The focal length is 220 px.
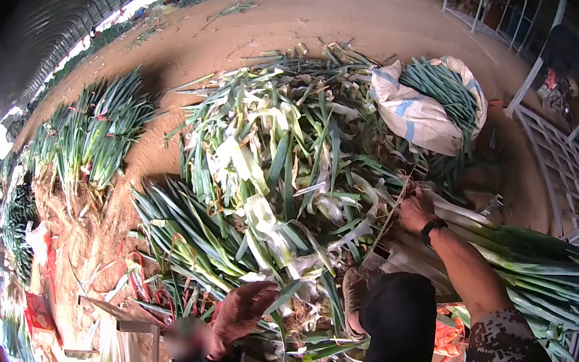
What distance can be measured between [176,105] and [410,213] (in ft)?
5.13

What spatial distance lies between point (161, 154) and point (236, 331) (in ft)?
3.93

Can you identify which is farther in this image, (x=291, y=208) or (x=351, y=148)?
(x=351, y=148)

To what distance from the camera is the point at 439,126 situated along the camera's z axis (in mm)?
779

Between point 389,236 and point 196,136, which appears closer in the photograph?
point 389,236

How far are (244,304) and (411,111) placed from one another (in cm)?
96.0

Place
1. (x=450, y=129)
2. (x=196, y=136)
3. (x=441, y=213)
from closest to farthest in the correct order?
(x=441, y=213) → (x=450, y=129) → (x=196, y=136)

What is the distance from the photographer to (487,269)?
0.22m

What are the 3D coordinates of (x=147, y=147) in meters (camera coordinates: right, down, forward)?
(-0.935, -0.234, 1.229)

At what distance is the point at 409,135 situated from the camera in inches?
36.55

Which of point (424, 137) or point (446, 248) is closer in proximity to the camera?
point (446, 248)

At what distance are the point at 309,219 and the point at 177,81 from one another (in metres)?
1.70

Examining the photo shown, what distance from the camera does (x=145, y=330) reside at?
0.52m

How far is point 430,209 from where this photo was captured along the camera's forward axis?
1.462 feet

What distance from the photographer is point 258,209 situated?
710 mm

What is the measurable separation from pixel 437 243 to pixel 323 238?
472 mm

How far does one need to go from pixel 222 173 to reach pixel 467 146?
3.749ft

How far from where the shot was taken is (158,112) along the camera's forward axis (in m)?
1.40

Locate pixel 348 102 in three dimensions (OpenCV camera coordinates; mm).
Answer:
(307, -421, 1094)

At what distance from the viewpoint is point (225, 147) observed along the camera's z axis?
826mm

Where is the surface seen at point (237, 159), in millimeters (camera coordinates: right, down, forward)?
(-187, -79, 782)

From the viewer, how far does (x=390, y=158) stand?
0.94 m

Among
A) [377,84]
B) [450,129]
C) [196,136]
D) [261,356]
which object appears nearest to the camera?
[261,356]
